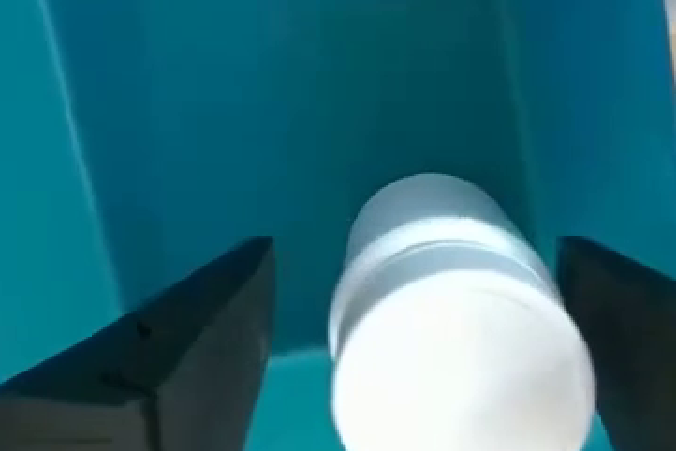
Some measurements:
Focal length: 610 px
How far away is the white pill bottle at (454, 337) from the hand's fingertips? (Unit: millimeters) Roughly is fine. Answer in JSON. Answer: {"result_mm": 29}
